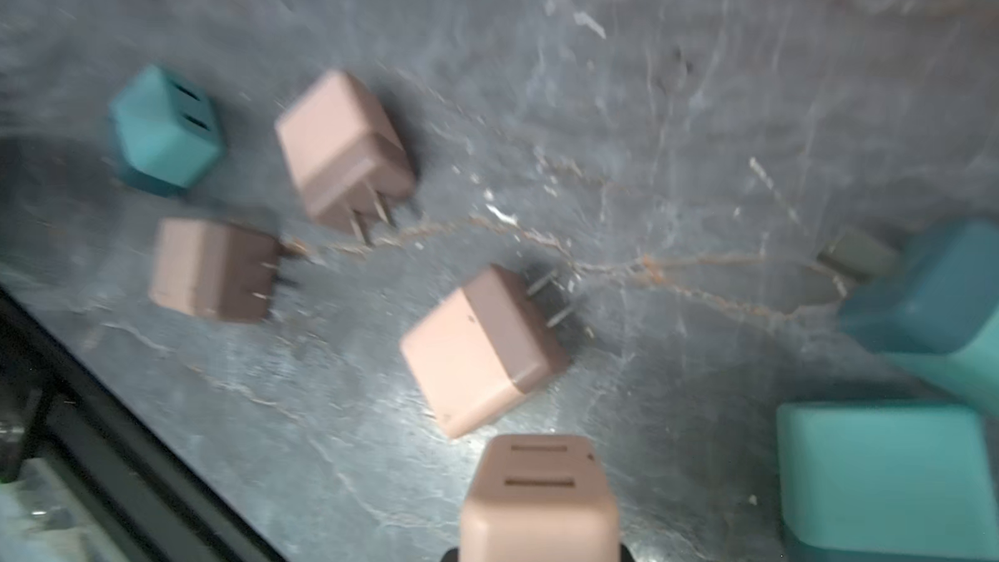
width across the teal plug @ (161, 113) (centimeters)	6
